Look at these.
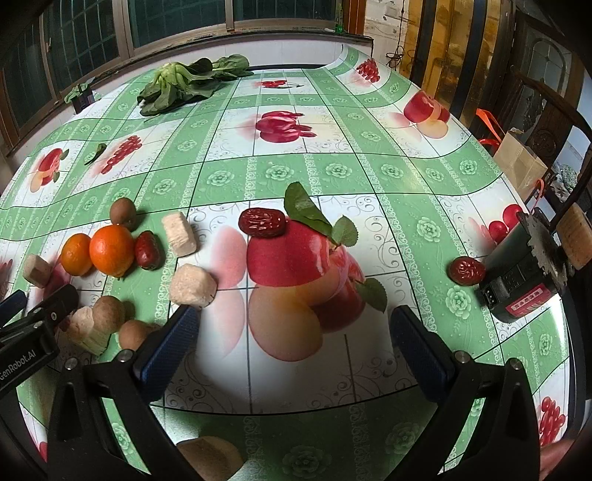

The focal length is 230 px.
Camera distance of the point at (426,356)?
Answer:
About 68 mm.
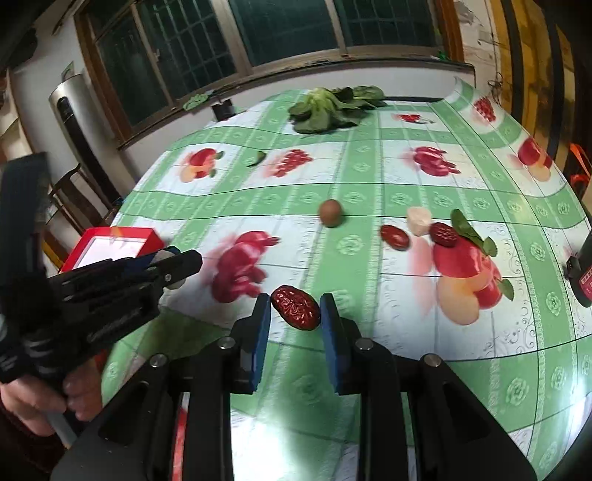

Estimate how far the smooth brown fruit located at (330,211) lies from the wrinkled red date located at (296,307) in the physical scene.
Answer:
About 110 mm.
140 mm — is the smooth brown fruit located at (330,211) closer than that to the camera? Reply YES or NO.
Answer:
NO.
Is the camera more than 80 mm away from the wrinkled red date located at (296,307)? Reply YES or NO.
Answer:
YES.
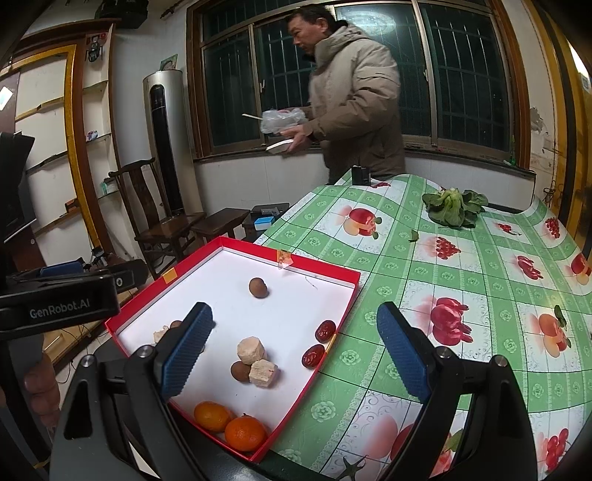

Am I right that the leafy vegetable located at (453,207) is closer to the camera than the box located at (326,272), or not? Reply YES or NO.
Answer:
NO.
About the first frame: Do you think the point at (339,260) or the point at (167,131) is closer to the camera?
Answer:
The point at (339,260).
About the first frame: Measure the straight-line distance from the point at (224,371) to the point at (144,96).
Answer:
About 432 mm.
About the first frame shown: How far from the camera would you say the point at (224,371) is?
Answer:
About 92 mm.
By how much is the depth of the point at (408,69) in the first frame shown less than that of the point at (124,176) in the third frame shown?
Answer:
344 mm.
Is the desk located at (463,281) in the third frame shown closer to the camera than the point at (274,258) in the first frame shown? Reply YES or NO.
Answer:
NO.
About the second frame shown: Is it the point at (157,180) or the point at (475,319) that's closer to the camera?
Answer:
The point at (475,319).
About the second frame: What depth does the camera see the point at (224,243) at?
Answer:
About 237 mm.
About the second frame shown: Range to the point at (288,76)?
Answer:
About 1021 mm.
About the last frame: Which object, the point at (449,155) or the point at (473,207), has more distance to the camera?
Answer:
The point at (449,155).
